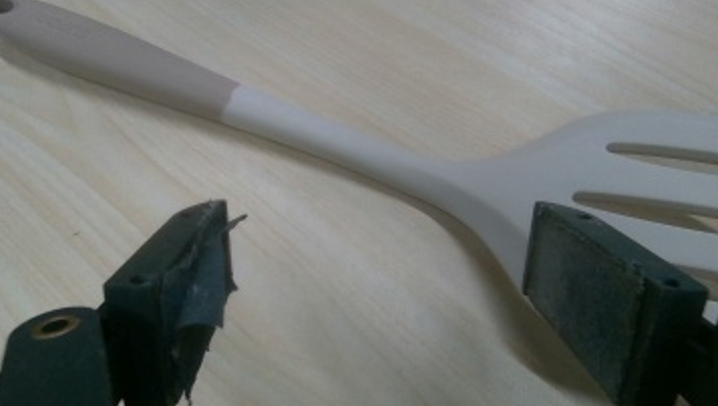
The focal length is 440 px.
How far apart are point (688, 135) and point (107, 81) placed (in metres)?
0.212

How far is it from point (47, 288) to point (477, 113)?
0.512 ft

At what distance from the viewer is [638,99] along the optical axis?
16.6 centimetres

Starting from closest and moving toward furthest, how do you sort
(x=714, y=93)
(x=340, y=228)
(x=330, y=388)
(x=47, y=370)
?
(x=47, y=370)
(x=330, y=388)
(x=340, y=228)
(x=714, y=93)

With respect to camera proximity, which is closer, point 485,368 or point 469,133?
point 485,368

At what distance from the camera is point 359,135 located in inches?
6.00

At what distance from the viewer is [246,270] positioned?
0.135m

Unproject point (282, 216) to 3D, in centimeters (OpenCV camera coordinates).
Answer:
(-2.5, 0.4, 14.3)

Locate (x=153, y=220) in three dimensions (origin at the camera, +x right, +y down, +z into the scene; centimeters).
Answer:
(-6.9, 0.6, 14.2)

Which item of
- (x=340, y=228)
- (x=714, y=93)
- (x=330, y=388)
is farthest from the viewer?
(x=714, y=93)

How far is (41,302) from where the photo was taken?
130 millimetres

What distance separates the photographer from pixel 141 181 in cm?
14.8

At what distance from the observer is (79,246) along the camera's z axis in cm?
13.8

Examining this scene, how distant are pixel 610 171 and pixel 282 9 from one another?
14.2 cm

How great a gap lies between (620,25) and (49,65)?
0.233 meters

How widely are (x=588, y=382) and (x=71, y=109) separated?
0.197 m

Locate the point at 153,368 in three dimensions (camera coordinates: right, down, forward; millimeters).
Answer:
(-31, 25, 65)

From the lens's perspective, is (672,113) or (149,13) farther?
(149,13)

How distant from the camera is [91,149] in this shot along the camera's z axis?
0.503 ft

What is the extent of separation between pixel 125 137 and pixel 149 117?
0.012 meters

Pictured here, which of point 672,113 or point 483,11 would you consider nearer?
point 672,113

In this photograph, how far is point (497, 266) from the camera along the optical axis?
0.138 m

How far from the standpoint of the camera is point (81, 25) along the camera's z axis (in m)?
0.165
